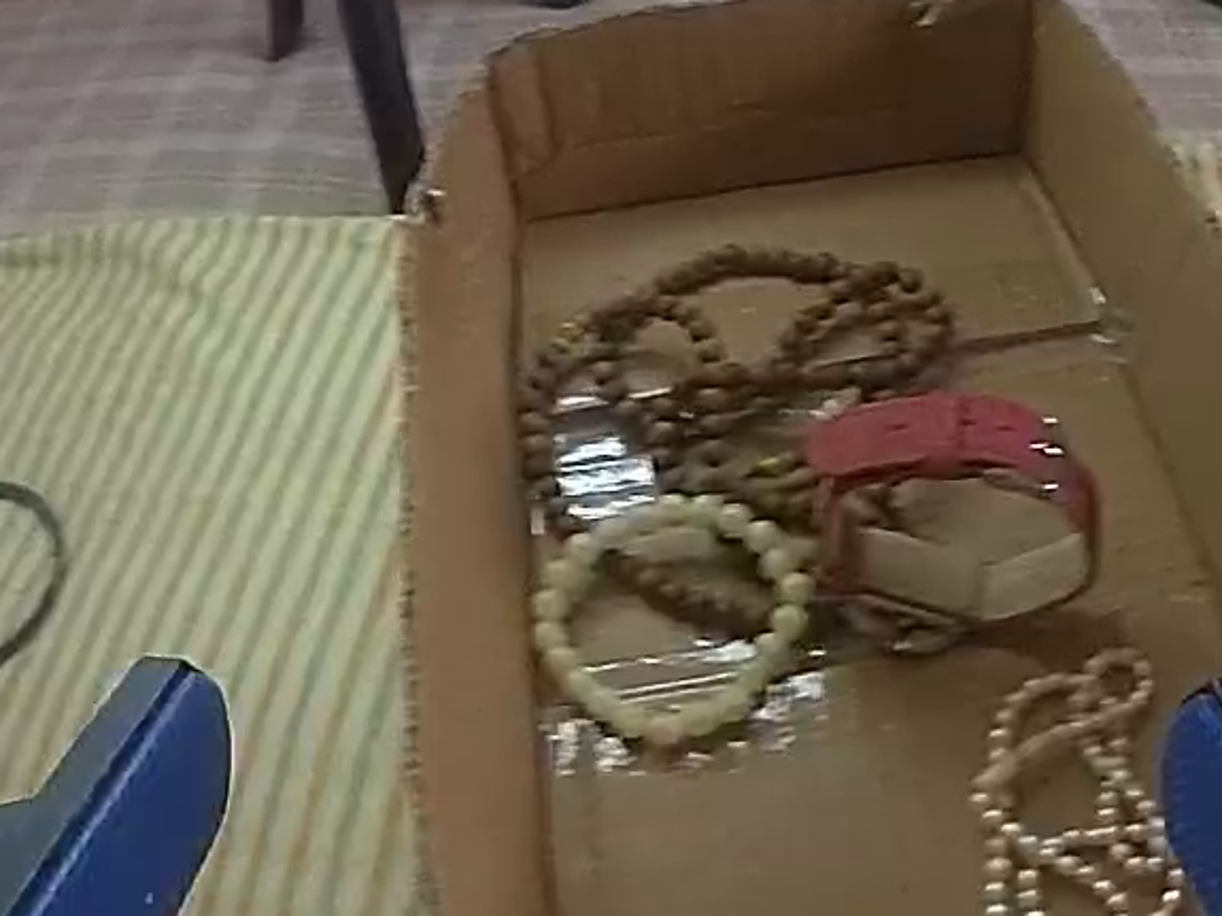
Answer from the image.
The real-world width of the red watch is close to 5.9 centimetres.
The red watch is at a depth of 24.9 centimetres.
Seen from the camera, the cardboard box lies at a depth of 23.9 centimetres.
